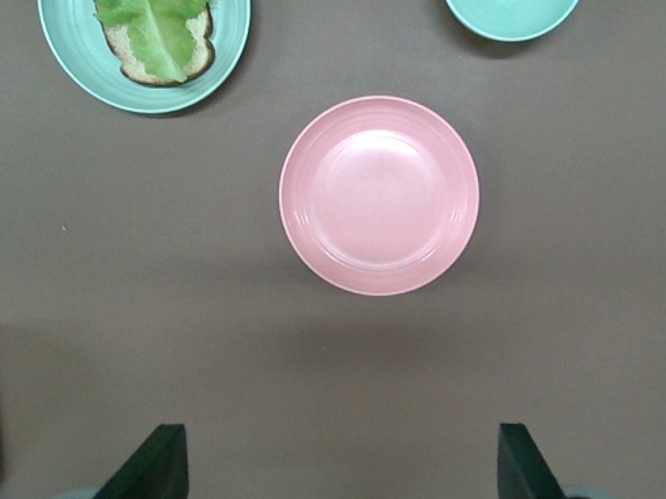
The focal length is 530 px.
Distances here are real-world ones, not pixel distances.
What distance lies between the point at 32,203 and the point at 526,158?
0.51 metres

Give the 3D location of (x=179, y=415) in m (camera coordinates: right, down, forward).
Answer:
(-0.168, 0.181, 0.598)

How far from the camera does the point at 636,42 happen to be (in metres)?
0.49

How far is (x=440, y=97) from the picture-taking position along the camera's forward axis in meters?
0.52

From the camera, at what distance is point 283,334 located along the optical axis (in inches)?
22.55

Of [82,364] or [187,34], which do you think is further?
[82,364]

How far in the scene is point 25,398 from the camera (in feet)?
2.00

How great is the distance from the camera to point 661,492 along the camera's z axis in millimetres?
571

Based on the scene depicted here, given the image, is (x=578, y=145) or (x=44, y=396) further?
(x=44, y=396)

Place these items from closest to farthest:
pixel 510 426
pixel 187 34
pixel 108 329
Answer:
pixel 510 426
pixel 187 34
pixel 108 329

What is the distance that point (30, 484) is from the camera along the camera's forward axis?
2.060 ft

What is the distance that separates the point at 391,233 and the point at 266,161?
147 mm

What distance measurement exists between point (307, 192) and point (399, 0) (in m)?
0.21

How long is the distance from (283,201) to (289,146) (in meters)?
0.06

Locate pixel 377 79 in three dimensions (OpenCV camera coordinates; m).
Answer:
(0.045, -0.169, 0.519)

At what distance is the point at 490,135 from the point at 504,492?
1.421ft

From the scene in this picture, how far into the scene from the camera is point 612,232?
1.721ft

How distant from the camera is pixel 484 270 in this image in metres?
0.54

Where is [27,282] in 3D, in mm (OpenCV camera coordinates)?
(-321, 35, 583)

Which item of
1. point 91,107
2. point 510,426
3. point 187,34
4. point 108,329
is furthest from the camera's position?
point 108,329

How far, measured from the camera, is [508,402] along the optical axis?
566mm

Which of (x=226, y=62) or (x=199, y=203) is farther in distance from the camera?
(x=199, y=203)

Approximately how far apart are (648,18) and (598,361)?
356 millimetres
